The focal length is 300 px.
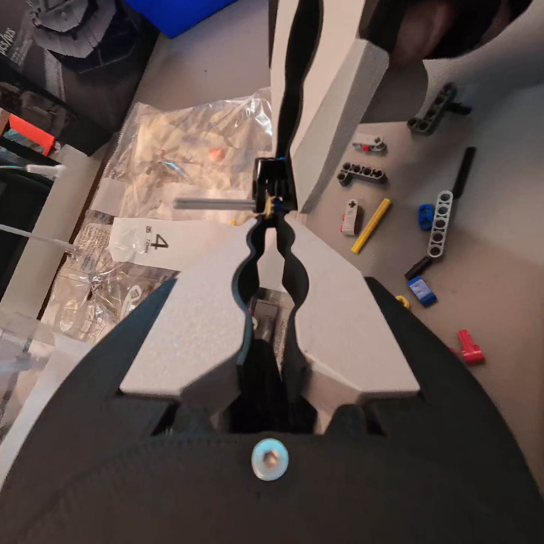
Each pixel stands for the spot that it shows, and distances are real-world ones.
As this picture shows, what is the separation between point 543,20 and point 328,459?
10.25 inches

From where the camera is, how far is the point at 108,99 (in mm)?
429

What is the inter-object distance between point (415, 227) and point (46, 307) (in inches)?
17.74

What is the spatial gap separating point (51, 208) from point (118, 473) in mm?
592

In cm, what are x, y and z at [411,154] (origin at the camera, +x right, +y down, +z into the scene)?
(9.1, -7.7, 19.0)

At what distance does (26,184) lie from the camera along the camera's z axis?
1.07 m

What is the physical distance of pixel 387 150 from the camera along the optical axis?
0.20 metres

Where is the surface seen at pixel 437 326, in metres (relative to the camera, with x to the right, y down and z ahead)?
(0.087, 0.028, 0.160)

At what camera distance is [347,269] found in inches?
3.85

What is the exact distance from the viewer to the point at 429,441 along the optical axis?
0.188 ft

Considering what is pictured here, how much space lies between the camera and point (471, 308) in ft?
0.51

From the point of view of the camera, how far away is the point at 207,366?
0.07m

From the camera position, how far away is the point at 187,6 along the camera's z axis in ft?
1.24

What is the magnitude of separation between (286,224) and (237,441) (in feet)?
0.28

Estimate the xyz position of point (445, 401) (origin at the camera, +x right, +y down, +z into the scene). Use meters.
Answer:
(0.035, 0.026, 0.063)

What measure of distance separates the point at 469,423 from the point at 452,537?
22mm

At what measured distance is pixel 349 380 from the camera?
6.7 centimetres

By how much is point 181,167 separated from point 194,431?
0.26 meters
